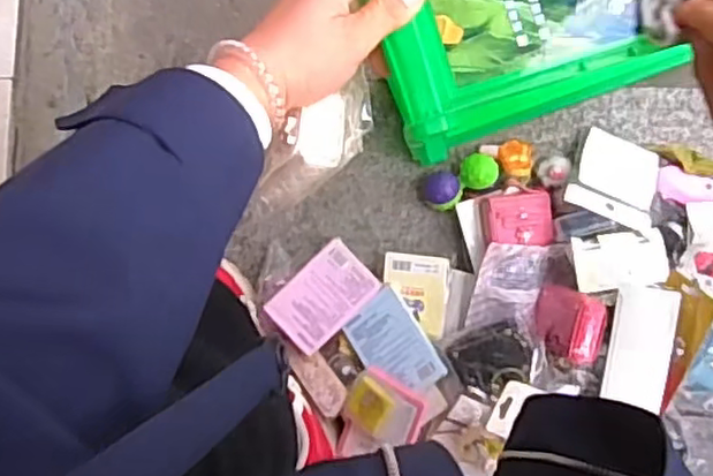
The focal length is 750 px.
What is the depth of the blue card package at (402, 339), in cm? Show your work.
Edges: (367, 301), (429, 392)
Actual size ≈ 9.8 cm
Size in pixels = √((429 - 367)² + (392 - 301)²) = 110 px
Distance from the camera = focal length · actual size / size in pixels = 750 · 9.8 / 110 = 66.8 cm
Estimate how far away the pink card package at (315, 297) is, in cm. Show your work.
Edges: (282, 336), (360, 260)
Actual size ≈ 9.7 cm
Size in pixels = √((360 - 282)² + (336 - 260)²) = 109 px
Distance from the camera = focal length · actual size / size in pixels = 750 · 9.7 / 109 = 66.7 cm
